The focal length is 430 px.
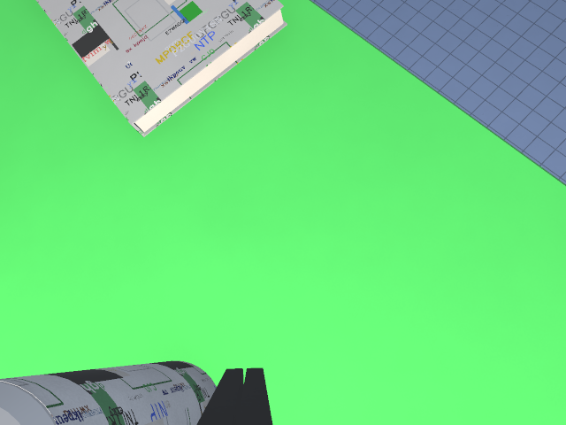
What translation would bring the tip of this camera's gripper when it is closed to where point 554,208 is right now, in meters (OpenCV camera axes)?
(0.153, -0.050, 0.107)

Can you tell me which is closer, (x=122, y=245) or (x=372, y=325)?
(x=372, y=325)

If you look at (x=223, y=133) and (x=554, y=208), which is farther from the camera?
(x=223, y=133)

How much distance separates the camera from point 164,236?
0.258 meters

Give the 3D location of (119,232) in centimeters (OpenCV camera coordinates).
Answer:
(-9.9, 1.2, 26.3)

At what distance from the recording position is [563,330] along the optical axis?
211 mm

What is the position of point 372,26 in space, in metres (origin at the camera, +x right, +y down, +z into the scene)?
(0.233, -0.484, 1.128)

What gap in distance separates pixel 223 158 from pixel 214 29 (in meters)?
0.083

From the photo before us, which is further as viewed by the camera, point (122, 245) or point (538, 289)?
point (122, 245)

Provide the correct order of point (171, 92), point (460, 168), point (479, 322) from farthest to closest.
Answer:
point (171, 92) → point (460, 168) → point (479, 322)

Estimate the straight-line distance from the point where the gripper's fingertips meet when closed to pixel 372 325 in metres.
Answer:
0.120

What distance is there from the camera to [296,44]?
28.1cm

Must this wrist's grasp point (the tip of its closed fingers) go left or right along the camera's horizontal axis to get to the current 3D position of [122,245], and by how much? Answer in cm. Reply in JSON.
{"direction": "left", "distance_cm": 8.6}

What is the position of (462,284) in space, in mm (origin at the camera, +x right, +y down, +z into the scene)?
(92, 37, 224)

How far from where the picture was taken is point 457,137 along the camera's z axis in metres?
0.246

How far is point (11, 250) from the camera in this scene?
0.272 meters

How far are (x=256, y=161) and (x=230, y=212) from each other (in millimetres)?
35

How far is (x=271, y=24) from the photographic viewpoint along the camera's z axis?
27.9cm

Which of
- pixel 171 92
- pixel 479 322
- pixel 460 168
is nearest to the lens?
pixel 479 322

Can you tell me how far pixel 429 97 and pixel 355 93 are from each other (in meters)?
0.044

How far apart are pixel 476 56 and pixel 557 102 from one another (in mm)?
213

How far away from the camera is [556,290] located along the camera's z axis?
0.216m

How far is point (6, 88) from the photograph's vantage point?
0.309m

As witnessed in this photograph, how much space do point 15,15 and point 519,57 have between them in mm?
1069

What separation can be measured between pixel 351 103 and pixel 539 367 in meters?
0.172

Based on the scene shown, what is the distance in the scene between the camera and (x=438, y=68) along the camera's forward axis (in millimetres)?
1064
